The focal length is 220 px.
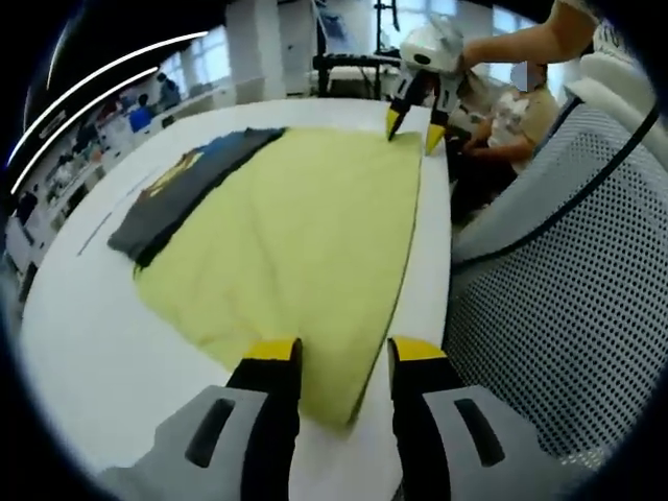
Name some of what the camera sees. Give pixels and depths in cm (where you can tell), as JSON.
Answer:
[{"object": "yellow garment", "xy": [303, 240], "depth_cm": 17.8}, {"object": "dark folded garment", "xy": [183, 193], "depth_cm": 24.2}, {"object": "white table", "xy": [94, 355]}]

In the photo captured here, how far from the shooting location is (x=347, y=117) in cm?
40.5

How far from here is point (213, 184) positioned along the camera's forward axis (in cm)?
24.9

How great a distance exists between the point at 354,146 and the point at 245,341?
0.918ft

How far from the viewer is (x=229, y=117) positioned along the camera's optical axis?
52.4 cm

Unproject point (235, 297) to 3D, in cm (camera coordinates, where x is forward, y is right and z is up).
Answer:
(14.4, -7.8, -3.7)

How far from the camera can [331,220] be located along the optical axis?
7.56 inches

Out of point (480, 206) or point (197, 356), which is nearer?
point (197, 356)

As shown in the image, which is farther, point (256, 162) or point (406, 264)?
point (256, 162)

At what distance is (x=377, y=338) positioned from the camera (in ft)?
0.404

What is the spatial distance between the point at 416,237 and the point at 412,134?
251mm

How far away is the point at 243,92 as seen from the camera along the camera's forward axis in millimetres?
2958

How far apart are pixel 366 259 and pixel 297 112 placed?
471 mm

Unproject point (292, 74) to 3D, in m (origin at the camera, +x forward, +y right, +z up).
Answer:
(3.412, -1.025, 3.493)

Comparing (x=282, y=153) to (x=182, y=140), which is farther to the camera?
(x=182, y=140)

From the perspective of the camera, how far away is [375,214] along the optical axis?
19.5cm

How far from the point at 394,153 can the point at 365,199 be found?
11.5cm

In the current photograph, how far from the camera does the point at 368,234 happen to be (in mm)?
180
